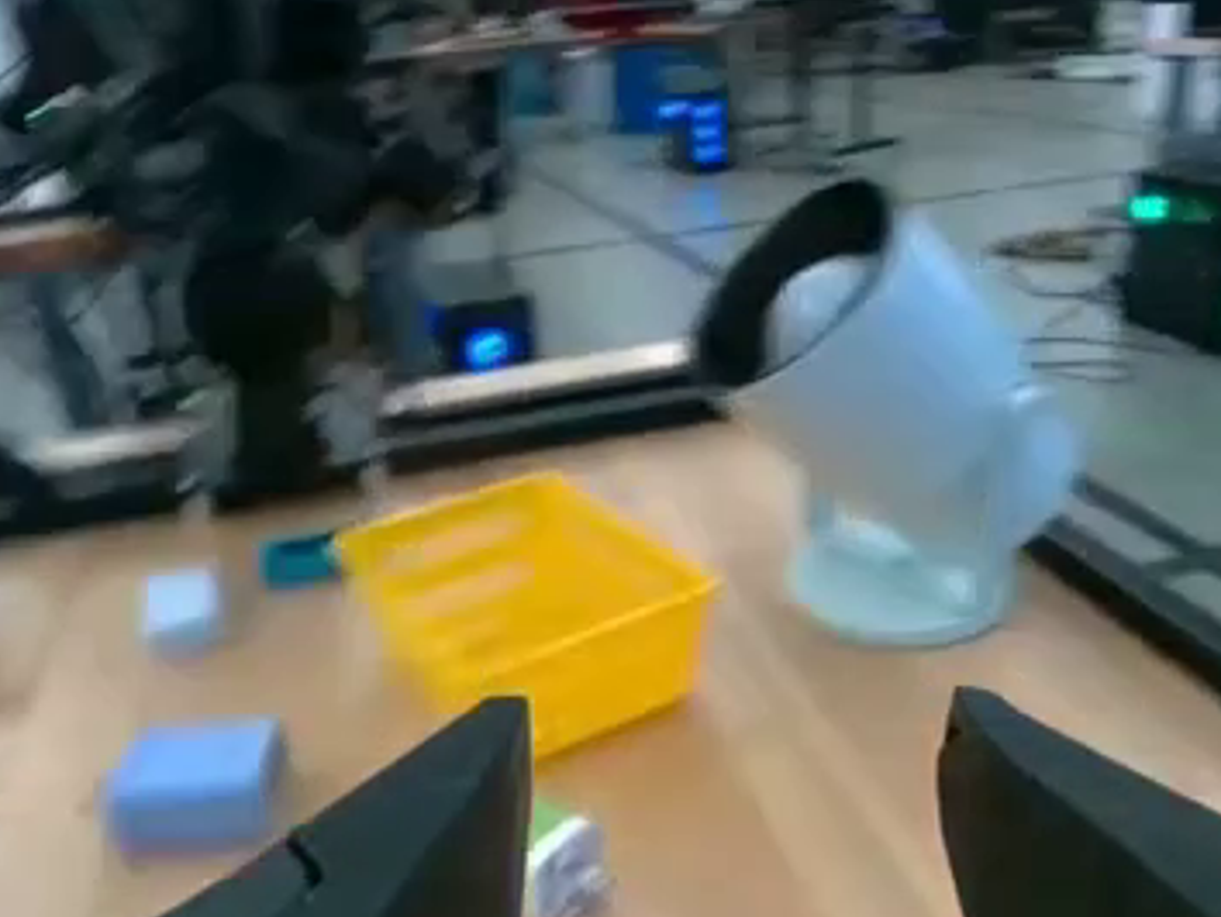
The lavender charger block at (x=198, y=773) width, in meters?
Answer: Around 0.059 m
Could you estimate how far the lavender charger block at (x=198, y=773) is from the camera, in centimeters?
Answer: Around 40.6 cm
